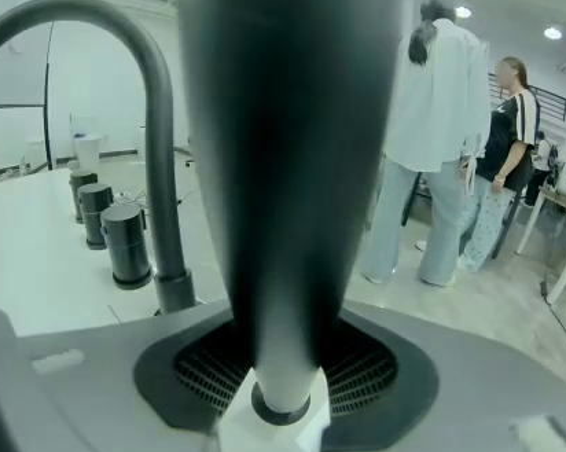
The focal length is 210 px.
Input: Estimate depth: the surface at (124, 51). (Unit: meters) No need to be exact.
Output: Around 2.28 m.
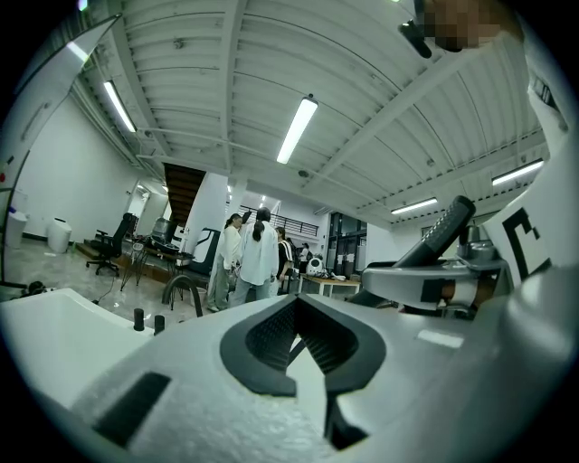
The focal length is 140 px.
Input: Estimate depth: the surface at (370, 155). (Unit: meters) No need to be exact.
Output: Around 2.01 m.
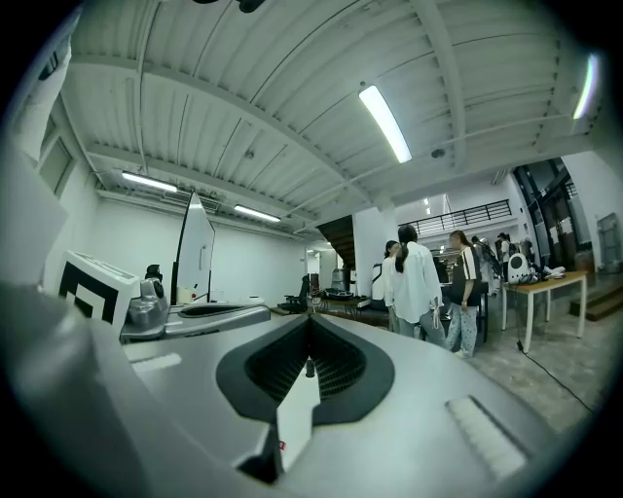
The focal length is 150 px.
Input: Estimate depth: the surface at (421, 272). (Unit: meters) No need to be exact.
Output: Around 1.13 m.
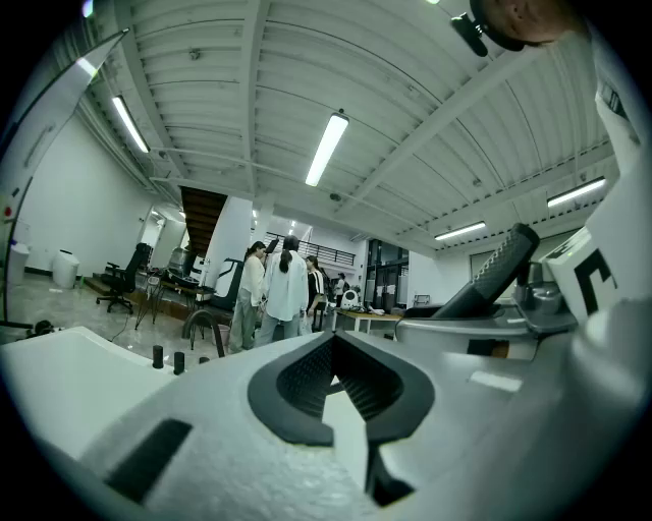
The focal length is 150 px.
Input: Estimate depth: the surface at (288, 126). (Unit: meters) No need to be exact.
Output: Around 1.56 m.
